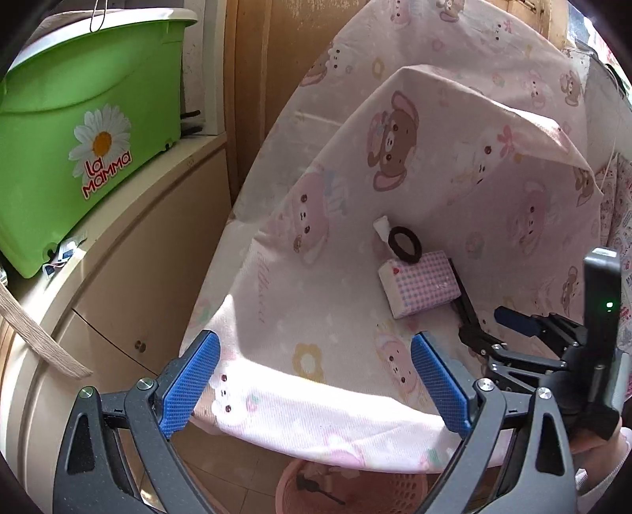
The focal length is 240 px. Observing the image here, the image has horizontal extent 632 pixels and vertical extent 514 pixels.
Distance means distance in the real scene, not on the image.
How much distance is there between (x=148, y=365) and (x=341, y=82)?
0.556 meters

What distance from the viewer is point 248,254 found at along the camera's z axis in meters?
0.192

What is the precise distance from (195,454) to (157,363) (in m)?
0.251

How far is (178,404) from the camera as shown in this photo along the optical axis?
66 millimetres

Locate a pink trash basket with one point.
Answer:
[356, 490]

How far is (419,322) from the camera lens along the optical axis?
215 mm

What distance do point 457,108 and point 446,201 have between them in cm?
9.0

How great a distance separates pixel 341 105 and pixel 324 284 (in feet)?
0.682

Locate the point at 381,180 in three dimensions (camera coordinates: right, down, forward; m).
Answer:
(0.064, -0.080, 0.216)

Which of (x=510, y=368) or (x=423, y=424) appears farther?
(x=423, y=424)

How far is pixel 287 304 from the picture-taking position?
0.669 feet

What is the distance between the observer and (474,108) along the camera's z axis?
0.141m

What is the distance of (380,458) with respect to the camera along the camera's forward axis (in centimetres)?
13.1

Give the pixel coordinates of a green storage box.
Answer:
(87,131)

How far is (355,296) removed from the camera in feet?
0.731

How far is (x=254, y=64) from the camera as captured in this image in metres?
0.433

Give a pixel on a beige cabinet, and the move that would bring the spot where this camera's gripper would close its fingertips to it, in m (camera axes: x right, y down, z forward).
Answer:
(130,285), offset (-0.281, -0.002, 0.162)

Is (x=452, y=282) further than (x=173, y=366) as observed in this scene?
Yes

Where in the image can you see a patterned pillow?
(620, 222)

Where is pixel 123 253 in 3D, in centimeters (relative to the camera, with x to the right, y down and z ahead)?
(-27.1, -1.6, 26.6)

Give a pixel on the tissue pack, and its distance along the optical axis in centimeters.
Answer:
[421, 283], 20.6 centimeters
